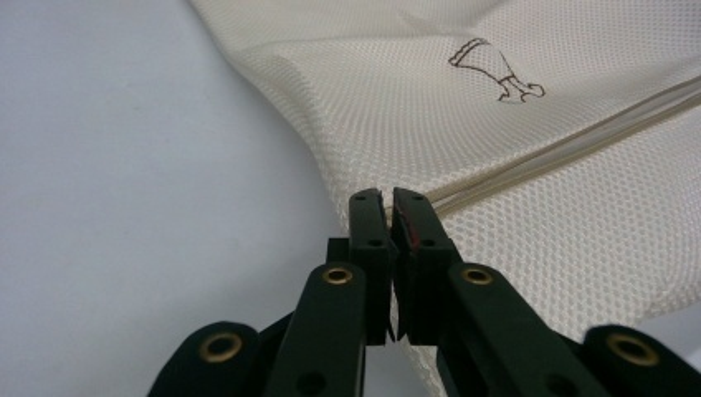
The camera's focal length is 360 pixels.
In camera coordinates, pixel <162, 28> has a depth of 0.295 m.
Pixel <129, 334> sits 0.163 m from the camera.
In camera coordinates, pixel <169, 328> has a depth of 0.167 m.
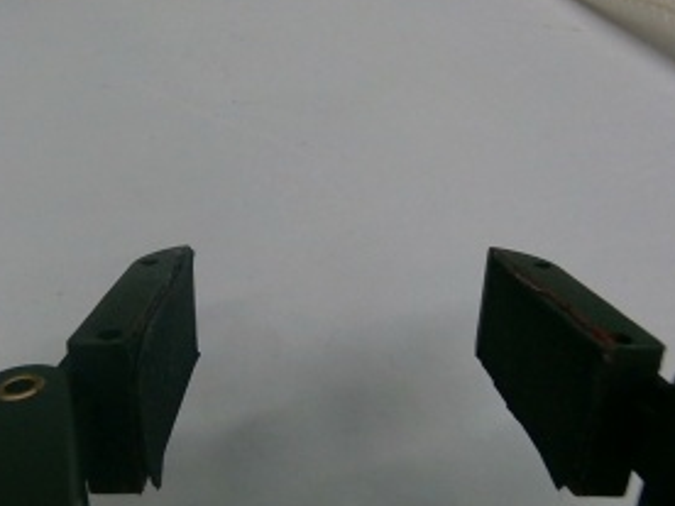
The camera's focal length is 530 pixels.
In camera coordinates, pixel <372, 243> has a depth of 0.160 m.
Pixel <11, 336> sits 0.124 m from the camera.
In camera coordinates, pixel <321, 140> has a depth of 0.189 m.
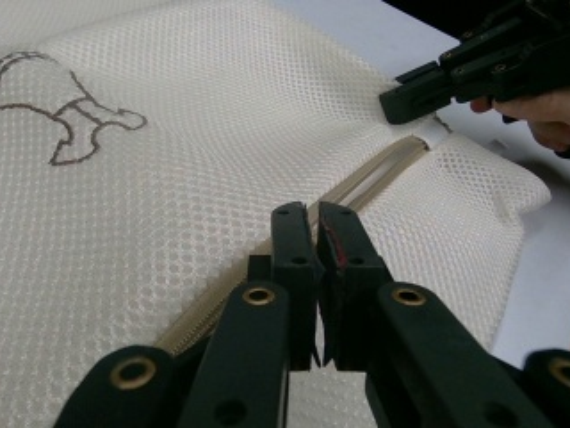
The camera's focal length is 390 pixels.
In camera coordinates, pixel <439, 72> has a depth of 0.254 m.
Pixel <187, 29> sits 0.268 m from the camera.
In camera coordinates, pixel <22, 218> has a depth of 0.164 m.
